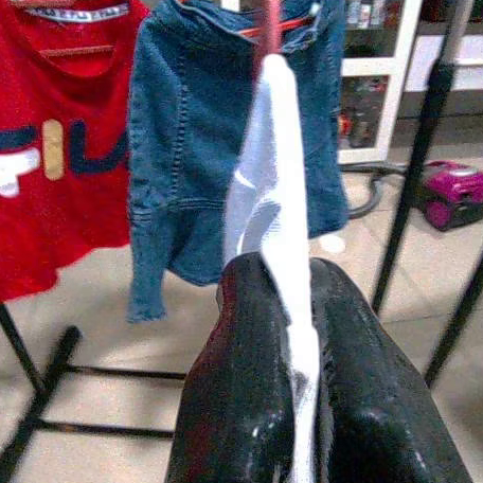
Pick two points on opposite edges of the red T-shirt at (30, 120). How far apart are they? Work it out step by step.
Real size ≈ 37.2 cm
Opposite edges: (30, 11), (30, 292)
Size in pixels = 292 - 11 = 281 px
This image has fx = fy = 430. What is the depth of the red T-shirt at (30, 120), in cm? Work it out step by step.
Distance = focal length * real size / size in pixels = 430 * 37.2 / 281 = 56.9 cm
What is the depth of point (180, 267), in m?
0.529
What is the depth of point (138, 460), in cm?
83.6
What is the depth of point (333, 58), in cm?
49.9
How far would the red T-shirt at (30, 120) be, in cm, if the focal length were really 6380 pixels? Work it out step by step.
Distance = focal length * real size / size in pixels = 6380 * 37.2 / 281 = 844.6 cm
